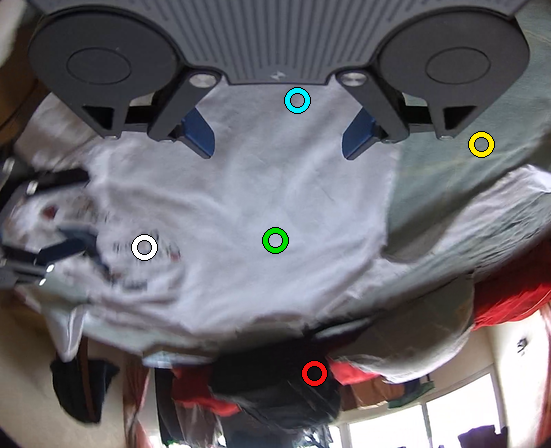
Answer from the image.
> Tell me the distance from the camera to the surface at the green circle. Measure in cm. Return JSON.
{"value_cm": 26.9}
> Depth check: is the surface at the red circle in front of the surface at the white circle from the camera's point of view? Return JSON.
{"value": false}
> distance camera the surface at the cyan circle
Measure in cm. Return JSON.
{"value_cm": 15.4}
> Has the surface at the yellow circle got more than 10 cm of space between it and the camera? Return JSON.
{"value": true}
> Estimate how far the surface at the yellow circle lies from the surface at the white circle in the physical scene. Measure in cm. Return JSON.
{"value_cm": 37.1}
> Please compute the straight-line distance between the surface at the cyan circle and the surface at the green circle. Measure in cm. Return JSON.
{"value_cm": 15.4}
